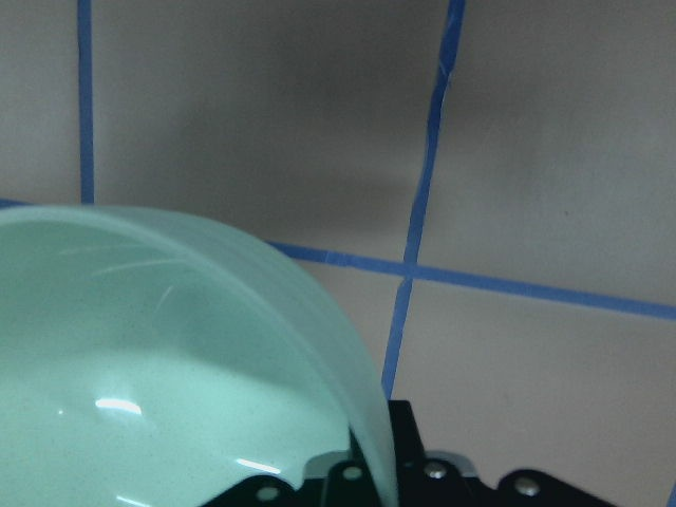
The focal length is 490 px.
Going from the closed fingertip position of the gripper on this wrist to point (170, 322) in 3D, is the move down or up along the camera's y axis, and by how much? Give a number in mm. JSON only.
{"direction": "up", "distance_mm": 34}

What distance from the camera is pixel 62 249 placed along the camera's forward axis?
0.144m

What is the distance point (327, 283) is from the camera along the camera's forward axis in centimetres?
35.6

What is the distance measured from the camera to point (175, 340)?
6.82 inches

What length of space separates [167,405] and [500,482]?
0.118 m

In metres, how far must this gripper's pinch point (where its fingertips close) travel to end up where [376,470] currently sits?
0.047

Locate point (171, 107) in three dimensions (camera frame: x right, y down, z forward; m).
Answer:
(-0.115, -0.101, 0.334)

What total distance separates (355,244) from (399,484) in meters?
0.243

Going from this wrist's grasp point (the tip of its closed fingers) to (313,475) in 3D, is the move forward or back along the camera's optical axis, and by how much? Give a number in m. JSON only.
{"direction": "back", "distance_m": 0.039}

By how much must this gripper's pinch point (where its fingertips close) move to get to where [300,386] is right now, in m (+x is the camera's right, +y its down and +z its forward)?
(-0.026, -0.012, 0.009)

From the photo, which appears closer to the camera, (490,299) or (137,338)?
(137,338)

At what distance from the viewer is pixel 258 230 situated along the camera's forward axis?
1.148 feet

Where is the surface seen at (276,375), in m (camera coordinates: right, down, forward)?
(-0.023, 0.042, 0.171)

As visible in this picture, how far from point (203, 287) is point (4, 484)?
87 mm

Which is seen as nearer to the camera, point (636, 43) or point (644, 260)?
point (636, 43)

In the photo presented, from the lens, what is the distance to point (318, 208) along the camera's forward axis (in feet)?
1.125

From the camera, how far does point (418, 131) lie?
32.3 cm

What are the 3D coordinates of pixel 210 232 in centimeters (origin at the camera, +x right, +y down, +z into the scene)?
(-3.8, -0.7, 14.5)

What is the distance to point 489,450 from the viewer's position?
38.0cm

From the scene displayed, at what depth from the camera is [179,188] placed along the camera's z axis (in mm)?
349

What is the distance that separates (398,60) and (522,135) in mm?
93

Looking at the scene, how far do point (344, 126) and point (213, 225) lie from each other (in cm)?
19.2

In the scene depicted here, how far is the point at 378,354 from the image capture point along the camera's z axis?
1.201ft

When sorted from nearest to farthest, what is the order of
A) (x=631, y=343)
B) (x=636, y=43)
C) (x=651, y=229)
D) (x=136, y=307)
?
1. (x=136, y=307)
2. (x=636, y=43)
3. (x=651, y=229)
4. (x=631, y=343)

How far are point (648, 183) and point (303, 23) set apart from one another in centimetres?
24.5

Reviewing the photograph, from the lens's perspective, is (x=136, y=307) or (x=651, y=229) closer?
(x=136, y=307)

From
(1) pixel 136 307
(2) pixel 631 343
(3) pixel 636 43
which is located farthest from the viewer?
(2) pixel 631 343
